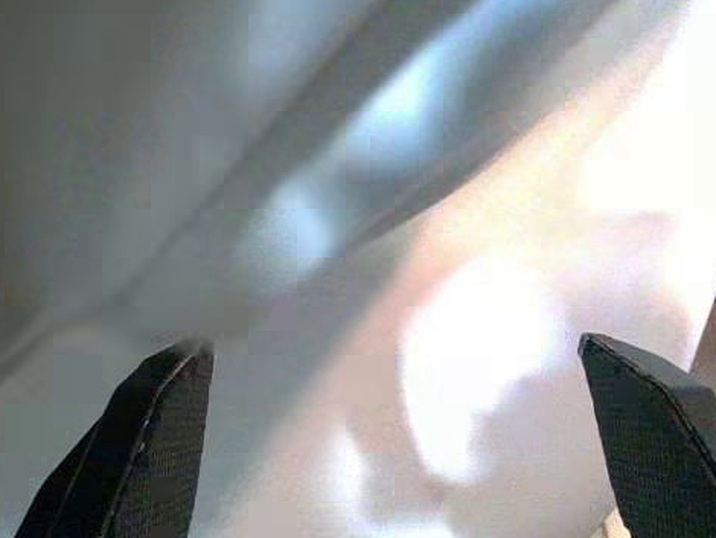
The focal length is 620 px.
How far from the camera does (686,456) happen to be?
80 millimetres

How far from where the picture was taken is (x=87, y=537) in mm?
64

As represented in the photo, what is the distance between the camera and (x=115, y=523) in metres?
0.067

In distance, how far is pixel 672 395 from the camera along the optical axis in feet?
0.279

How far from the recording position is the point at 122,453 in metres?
0.074

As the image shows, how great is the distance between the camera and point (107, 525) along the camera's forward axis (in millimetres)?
66

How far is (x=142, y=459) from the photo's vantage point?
7.6 centimetres

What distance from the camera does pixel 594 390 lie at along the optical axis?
0.346 ft

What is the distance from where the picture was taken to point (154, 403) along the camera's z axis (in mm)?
83
